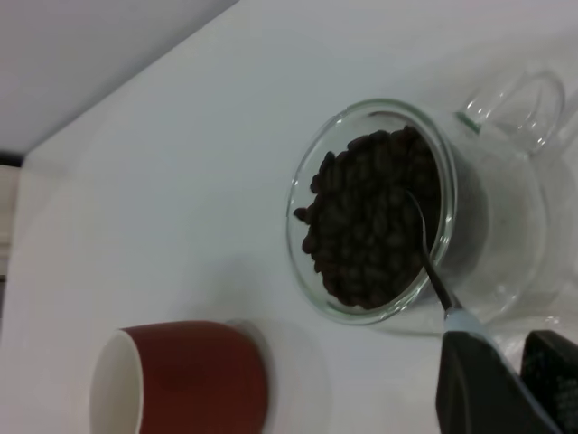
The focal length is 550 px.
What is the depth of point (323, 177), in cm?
23.2
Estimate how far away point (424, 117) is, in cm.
20.3
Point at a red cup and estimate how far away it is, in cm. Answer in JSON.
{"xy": [187, 375], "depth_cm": 31.2}
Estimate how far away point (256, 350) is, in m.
0.363
